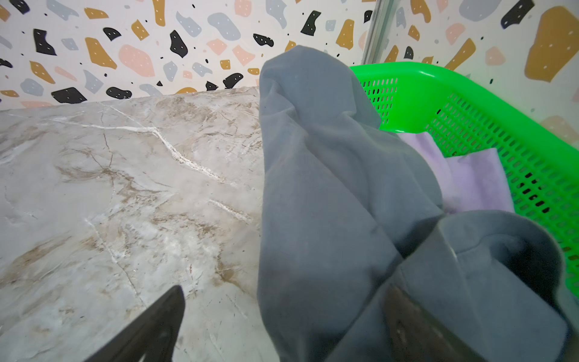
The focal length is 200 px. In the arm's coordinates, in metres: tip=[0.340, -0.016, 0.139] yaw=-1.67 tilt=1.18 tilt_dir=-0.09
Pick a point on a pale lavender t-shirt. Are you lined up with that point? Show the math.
Pale lavender t-shirt: pixel (469, 179)
Spot straight below the gripper: (285, 330)
Gap right in the image ≈ 0.218 m
Gap up in the image ≈ 0.130 m
Image right, in the arm's axes = (cos(yaw), sin(yaw)) = (cos(-1.67), sin(-1.67)) = (-0.099, -0.995)
Image up, in the arm's axes = (-sin(yaw), cos(yaw)) = (0.995, -0.099)
Move = gap right × image right + gap up × image up = 0.218 × (-0.099, -0.995) + 0.130 × (0.995, -0.099) = (0.108, -0.230) m
Target = tip + move = (0.340, -0.016) + (0.108, -0.230) = (0.448, -0.246) m
Distance to move = √(0.108² + (-0.230)²) = 0.254 m
Lined up (within 0.02 m)? 0.254 ≥ 0.02, so no
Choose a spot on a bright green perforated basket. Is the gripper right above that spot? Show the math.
Bright green perforated basket: pixel (469, 103)
Spot straight below the gripper: (285, 330)
Gap right in the image ≈ 0.238 m
Gap up in the image ≈ 0.211 m
Image right, in the arm's axes = (cos(yaw), sin(yaw)) = (cos(-1.67), sin(-1.67)) = (-0.099, -0.995)
Image up, in the arm's axes = (-sin(yaw), cos(yaw)) = (0.995, -0.099)
Move = gap right × image right + gap up × image up = 0.238 × (-0.099, -0.995) + 0.211 × (0.995, -0.099) = (0.186, -0.258) m
Target = tip + move = (0.340, -0.016) + (0.186, -0.258) = (0.526, -0.274) m
Distance to move = √(0.186² + (-0.258)²) = 0.318 m
Lined up (within 0.02 m)? 0.318 ≥ 0.02, so no
